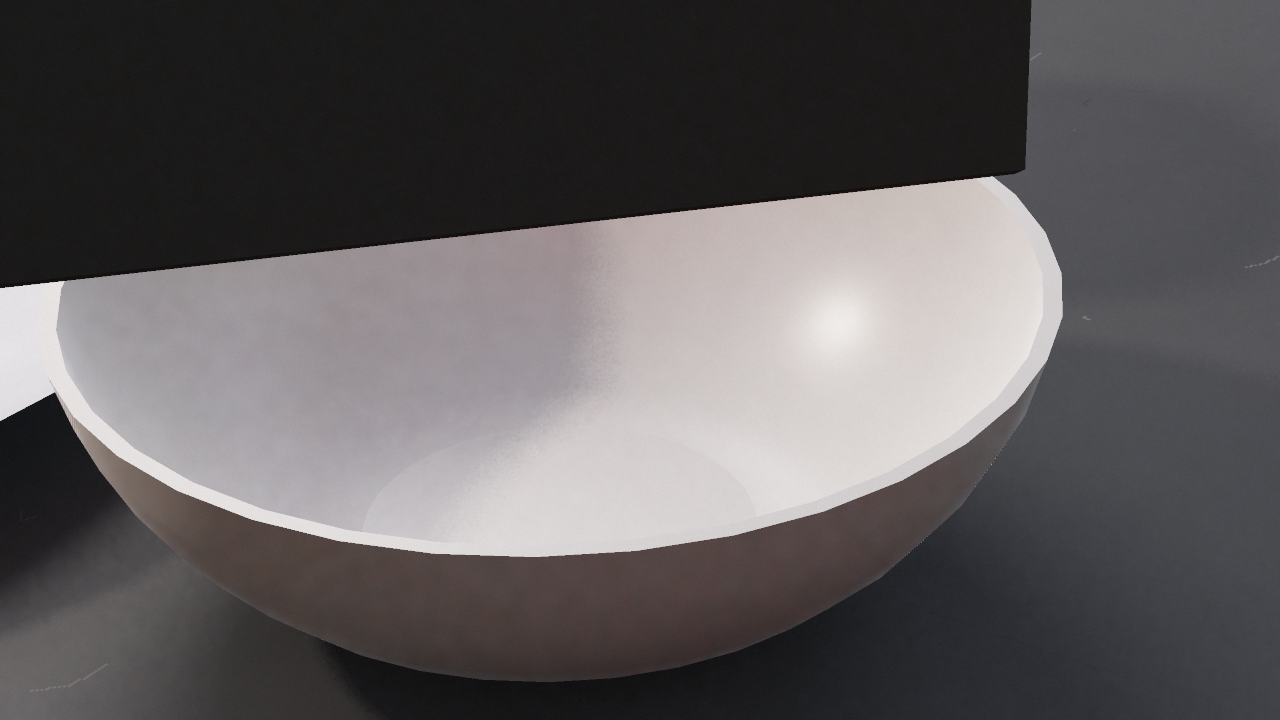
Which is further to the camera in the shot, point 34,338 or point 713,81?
point 34,338

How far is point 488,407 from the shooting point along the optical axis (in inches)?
24.24

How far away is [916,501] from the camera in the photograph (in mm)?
515

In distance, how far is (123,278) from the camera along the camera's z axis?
1.920 ft

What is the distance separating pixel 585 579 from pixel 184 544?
66 mm

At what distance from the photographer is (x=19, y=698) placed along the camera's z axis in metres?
0.550

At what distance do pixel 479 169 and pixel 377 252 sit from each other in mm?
209

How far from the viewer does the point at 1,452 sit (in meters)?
0.615

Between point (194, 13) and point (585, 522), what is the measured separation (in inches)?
7.90

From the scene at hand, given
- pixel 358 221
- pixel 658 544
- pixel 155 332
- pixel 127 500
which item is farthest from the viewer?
pixel 155 332

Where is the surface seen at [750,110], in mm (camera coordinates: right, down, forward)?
(13, -29, 419)

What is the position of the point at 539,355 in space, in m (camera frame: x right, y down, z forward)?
(-0.018, -0.001, 0.623)

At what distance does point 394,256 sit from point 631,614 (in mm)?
140

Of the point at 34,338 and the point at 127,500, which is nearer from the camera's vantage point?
the point at 127,500

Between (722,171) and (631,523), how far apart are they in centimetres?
16.9

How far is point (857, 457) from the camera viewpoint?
58.9 cm

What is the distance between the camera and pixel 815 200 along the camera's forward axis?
61.7 centimetres

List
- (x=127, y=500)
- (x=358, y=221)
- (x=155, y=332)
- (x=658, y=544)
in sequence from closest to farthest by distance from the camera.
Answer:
(x=358, y=221) < (x=658, y=544) < (x=127, y=500) < (x=155, y=332)

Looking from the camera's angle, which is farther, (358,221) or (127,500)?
(127,500)

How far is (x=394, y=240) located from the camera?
0.418 meters

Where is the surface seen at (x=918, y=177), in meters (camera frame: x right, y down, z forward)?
(0.034, -0.022, 0.428)

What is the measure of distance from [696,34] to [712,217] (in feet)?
0.700

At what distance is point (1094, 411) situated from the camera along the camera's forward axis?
0.620 m
